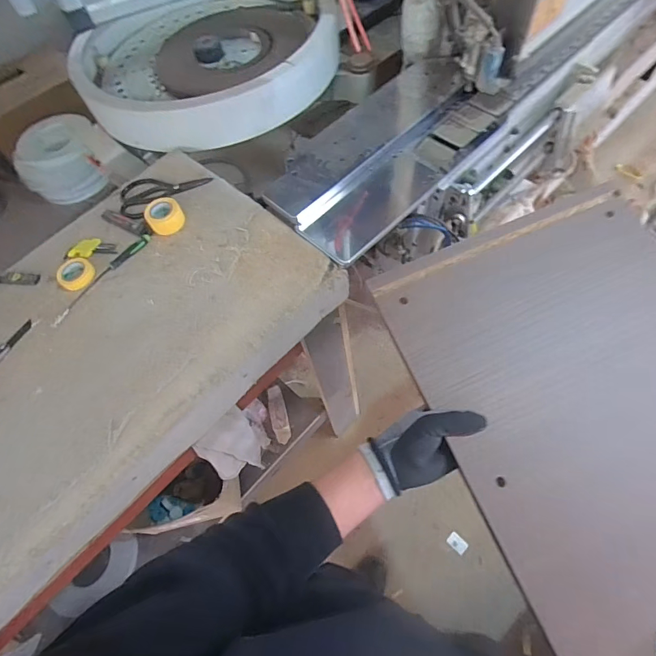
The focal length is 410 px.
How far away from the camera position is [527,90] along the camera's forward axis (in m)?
0.895

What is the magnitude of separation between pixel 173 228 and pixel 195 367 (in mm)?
300

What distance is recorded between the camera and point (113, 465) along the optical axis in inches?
23.56

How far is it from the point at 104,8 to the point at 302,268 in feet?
1.497

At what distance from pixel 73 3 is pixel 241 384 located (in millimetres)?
580

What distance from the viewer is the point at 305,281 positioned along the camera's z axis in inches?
28.03

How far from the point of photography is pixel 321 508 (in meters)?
0.424

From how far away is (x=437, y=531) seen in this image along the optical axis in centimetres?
137.2

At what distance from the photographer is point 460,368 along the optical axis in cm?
49.5

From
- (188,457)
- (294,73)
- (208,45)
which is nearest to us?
(188,457)

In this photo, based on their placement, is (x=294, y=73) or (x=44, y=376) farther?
(x=294, y=73)

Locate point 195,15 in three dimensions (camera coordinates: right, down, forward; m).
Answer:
(-0.380, -0.896, 1.174)

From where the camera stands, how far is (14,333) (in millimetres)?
714

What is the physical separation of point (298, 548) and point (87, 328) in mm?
546

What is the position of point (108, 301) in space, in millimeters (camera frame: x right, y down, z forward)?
(-394, -47, 737)

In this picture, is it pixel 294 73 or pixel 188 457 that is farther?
pixel 294 73

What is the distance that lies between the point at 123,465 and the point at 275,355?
0.287 metres

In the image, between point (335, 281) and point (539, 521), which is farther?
point (335, 281)

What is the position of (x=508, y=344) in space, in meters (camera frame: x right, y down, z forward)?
(0.218, 0.020, 0.494)

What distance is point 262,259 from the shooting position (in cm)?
74.7

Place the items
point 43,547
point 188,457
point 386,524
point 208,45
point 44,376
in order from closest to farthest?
1. point 43,547
2. point 44,376
3. point 188,457
4. point 208,45
5. point 386,524

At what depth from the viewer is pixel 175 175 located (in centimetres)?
85.8

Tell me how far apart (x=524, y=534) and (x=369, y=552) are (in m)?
1.089
